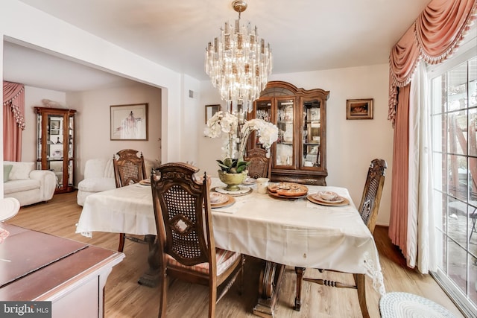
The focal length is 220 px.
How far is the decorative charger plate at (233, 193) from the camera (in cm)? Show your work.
Edge pixels: (212, 190), (252, 188)
Real size: about 34.3 cm
Size in the image = sqrt((252 - 212)^2 + (190 - 188)^2) = 40 px
Depth = focal length * real size / size in the image = 220 * 34.3 / 40 = 188.6 cm
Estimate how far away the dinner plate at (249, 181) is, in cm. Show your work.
Edge pixels: (243, 181), (255, 183)
Real size: about 12.3 cm
Size in the image = sqrt((255 - 243)^2 + (183 - 181)^2) = 12 px
Depth = focal length * real size / size in the image = 220 * 12.3 / 12 = 225.5 cm
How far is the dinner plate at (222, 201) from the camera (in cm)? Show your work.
Edge pixels: (210, 200), (235, 200)
Real size: about 17.1 cm
Size in the image = 235 - 210 = 25 px
Depth = focal length * real size / size in the image = 220 * 17.1 / 25 = 150.5 cm
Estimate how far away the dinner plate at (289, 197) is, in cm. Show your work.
Edge pixels: (267, 193), (306, 195)
Real size: about 29.7 cm
Size in the image = sqrt((306 - 267)^2 + (195 - 193)^2) = 39 px
Depth = focal length * real size / size in the image = 220 * 29.7 / 39 = 167.5 cm
